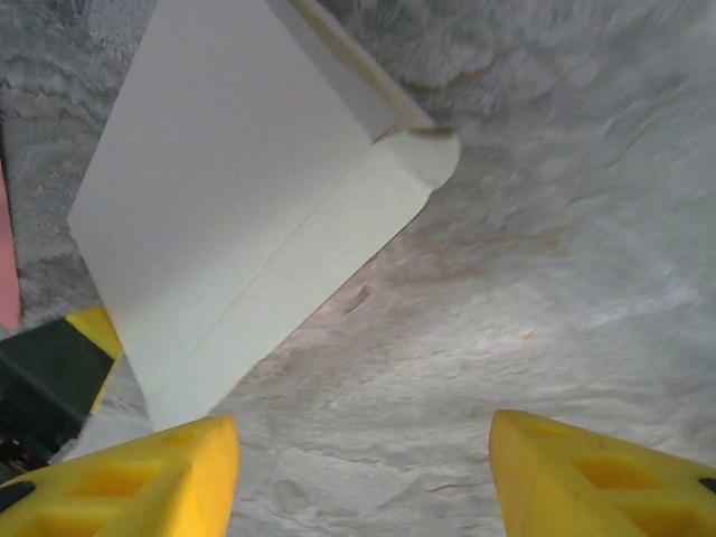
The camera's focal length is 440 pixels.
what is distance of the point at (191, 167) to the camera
The distance from the camera to the point at (191, 167) is 0.187 m.
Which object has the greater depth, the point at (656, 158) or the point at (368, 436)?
When the point at (656, 158) and the point at (368, 436) are compared by camera distance, the farther is the point at (368, 436).
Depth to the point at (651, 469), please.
In camera coordinates, the point at (651, 469) has a depth of 0.066 m.
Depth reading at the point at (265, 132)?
The camera's distance to the point at (265, 132) comes out to 0.160 m.
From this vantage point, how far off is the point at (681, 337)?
From where the picture was taken, the point at (681, 337) is about 0.187 m away.
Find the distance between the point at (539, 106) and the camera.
Relative to the camera, the point at (539, 106) sits at a depth of 0.178 m.
